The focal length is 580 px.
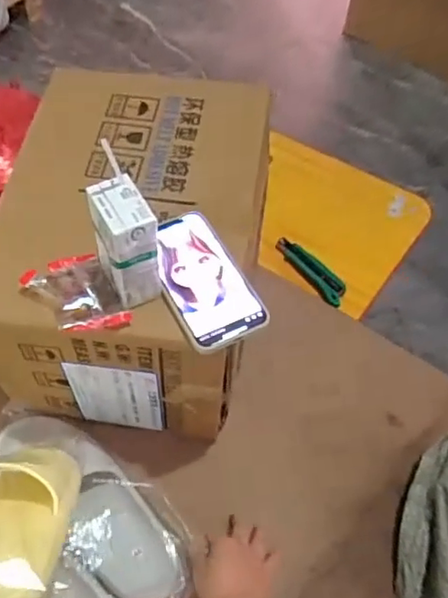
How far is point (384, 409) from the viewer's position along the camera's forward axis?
0.79 meters

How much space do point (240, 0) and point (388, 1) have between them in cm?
53.3

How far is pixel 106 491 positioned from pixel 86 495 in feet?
0.08

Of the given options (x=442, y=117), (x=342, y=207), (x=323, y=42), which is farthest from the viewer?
(x=323, y=42)

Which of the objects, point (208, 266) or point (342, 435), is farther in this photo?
point (342, 435)

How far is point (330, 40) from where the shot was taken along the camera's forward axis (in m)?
2.17

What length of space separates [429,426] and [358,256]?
11.93 inches

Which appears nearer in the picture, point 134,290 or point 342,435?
point 134,290

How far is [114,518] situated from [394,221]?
632 mm

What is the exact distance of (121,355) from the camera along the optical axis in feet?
1.90

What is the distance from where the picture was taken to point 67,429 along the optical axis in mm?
708

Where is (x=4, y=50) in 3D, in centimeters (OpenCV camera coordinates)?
(-74.9, -82.5, 205.9)

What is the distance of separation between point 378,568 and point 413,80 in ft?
5.71

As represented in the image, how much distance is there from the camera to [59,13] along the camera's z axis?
2.23 meters

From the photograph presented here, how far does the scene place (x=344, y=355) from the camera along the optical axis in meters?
0.83

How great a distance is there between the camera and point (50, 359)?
60.8cm

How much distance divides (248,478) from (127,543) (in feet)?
0.58

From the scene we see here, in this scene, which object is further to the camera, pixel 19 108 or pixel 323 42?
pixel 323 42

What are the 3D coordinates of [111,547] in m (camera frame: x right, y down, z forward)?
(-0.128, 0.282, 0.615)

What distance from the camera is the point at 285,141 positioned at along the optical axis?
1.13 meters

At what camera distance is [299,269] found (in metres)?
0.91

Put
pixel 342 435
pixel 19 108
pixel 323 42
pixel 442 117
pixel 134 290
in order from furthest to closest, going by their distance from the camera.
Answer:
pixel 323 42, pixel 442 117, pixel 19 108, pixel 342 435, pixel 134 290

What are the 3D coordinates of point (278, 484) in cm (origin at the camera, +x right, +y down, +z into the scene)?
(7.0, 23.8, 71.8)
